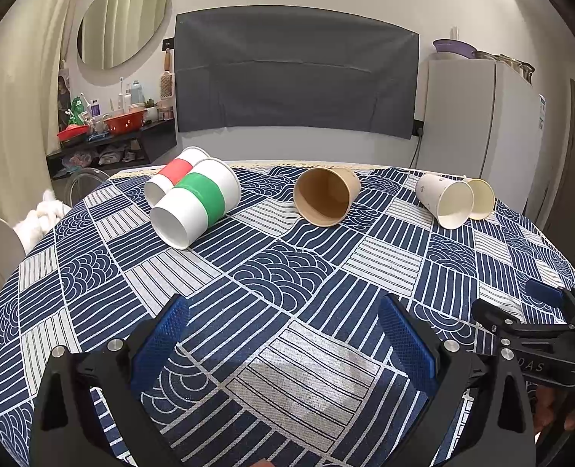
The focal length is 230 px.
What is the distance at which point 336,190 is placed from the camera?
0.31 meters

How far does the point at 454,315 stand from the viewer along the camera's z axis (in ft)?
0.53

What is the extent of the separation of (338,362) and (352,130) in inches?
42.44

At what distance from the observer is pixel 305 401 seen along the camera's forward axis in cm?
11.1

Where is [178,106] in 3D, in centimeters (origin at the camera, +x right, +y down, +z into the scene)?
(-49.6, -58.0, 87.8)

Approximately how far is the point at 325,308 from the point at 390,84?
1146 millimetres

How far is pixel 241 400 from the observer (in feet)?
0.36

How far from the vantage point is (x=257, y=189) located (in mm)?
362

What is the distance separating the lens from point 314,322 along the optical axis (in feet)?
0.54

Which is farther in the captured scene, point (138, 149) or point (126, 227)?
point (138, 149)

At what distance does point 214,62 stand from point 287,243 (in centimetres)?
97.2

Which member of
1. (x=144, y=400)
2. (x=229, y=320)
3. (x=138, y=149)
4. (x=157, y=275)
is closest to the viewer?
(x=144, y=400)

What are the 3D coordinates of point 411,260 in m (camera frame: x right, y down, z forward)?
(0.134, 0.030, 0.228)

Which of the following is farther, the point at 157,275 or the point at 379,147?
the point at 379,147

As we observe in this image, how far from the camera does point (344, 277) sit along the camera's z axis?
206 millimetres

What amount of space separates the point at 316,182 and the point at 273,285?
0.15 metres

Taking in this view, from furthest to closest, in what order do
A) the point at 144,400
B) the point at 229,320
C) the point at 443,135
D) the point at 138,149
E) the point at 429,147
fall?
1. the point at 429,147
2. the point at 443,135
3. the point at 138,149
4. the point at 229,320
5. the point at 144,400

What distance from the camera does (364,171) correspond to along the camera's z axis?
46.8 centimetres

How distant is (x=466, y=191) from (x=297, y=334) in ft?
1.02

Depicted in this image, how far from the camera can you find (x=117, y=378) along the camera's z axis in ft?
0.15

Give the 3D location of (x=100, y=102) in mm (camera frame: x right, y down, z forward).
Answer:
(-909, -639, 731)

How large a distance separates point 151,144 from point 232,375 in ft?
2.94

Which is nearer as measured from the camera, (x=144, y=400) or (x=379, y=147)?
(x=144, y=400)
